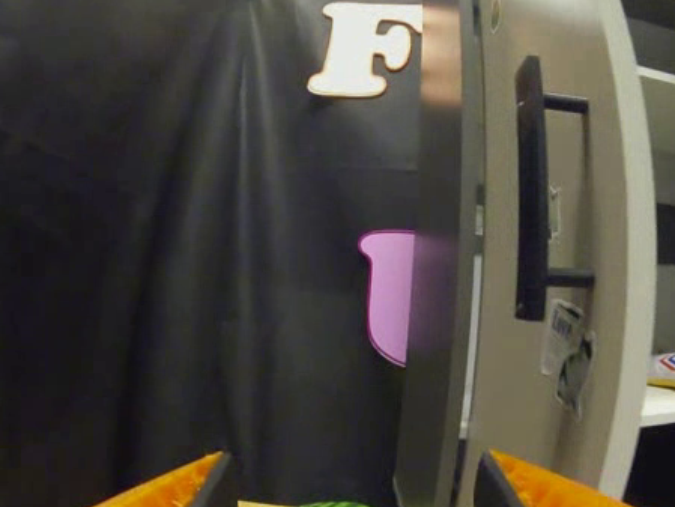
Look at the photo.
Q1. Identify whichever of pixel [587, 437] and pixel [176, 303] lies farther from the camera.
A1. pixel [176, 303]

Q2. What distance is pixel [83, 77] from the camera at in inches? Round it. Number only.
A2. 18

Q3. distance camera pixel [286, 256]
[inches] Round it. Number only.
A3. 38

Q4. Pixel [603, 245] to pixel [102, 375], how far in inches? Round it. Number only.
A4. 23

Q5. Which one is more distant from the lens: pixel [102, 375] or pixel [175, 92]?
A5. pixel [175, 92]

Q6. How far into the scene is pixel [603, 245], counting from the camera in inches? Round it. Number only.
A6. 8

